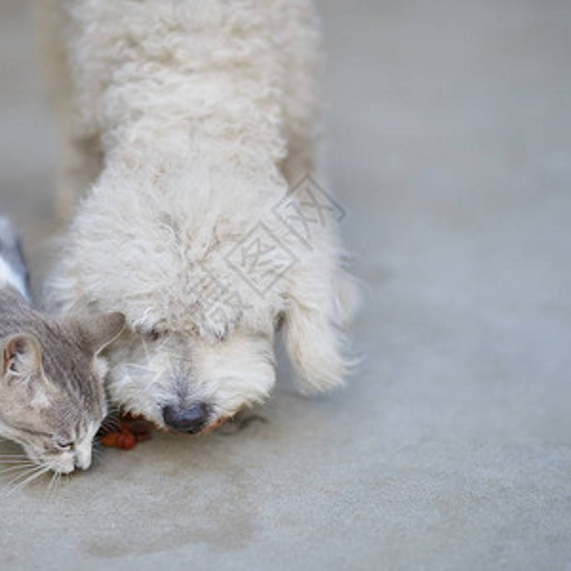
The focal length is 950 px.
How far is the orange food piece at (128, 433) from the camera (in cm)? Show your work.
Edges: (98, 436), (150, 436)
True size ≈ 15.8 cm
Size in pixels = 150 - 98 = 52 px
Distance = focal length · true size / size in pixels = 950 · 15.8 / 52 = 288.7 cm
